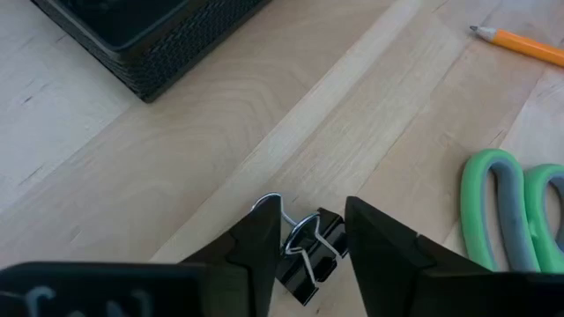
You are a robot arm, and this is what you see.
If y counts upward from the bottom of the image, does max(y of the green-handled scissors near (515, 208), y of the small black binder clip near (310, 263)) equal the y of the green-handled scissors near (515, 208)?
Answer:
yes
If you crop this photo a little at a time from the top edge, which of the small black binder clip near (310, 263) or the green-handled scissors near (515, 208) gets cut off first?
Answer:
the green-handled scissors
